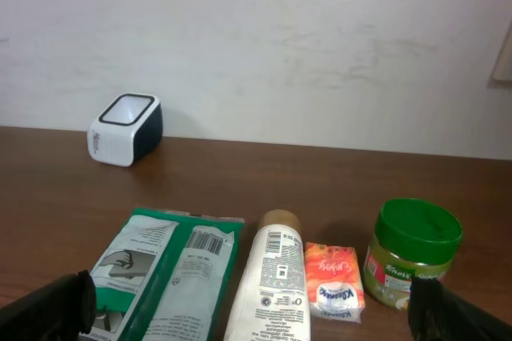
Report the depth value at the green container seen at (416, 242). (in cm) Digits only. 25.6
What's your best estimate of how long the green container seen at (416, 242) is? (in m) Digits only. 0.100
